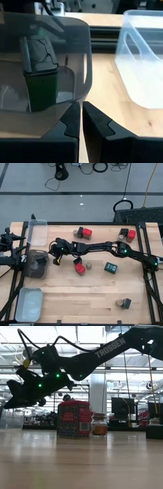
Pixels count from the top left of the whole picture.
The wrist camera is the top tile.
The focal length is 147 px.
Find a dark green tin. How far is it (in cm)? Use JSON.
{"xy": [39, 73], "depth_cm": 12.9}
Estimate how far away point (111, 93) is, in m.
0.219
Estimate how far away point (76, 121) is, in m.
0.074
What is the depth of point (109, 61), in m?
0.272
